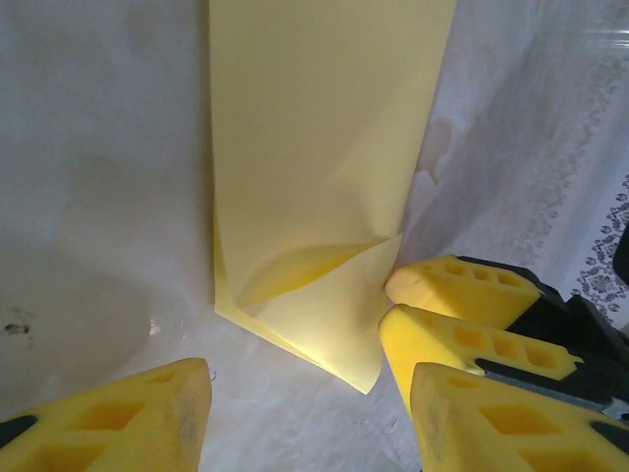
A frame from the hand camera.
Query: how do i move the hand so it points straight at the yellow paper near [321, 84], left/right and up/down
(A) right by 0cm / down by 6cm
(B) right by 0cm / up by 6cm
Result: (B) right by 0cm / up by 6cm
Query: Is the yellow paper near [321, 84] beyond where the jaws end up after a 3cm advance along their pointing direction?
(A) No
(B) Yes
Result: (B) Yes
